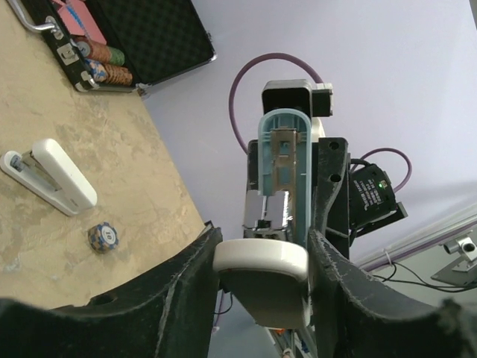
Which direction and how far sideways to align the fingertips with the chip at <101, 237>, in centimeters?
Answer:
23.4 centimeters to the left
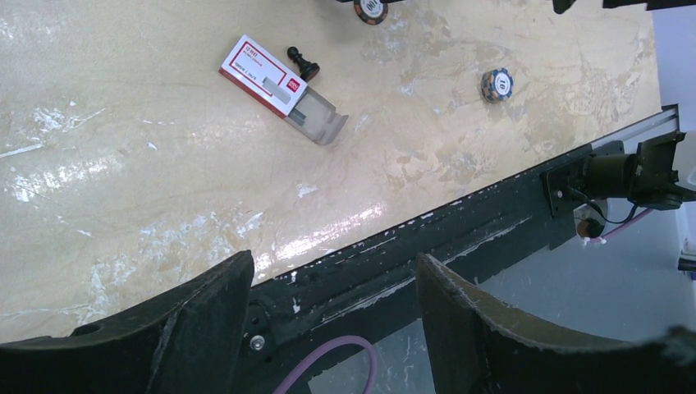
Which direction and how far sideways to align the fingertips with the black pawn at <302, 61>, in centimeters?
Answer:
3.8 centimeters to the left
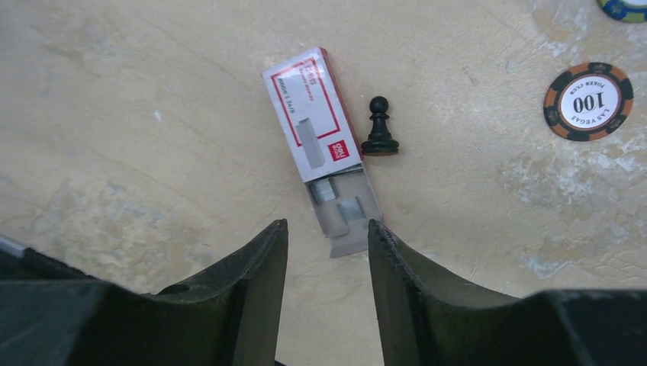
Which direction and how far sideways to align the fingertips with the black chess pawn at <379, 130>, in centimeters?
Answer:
2.9 centimeters to the right
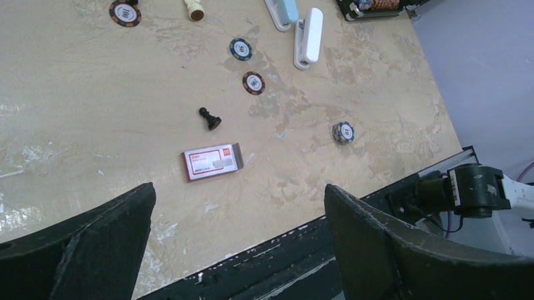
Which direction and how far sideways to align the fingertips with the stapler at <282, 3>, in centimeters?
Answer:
5.6 centimeters to the right
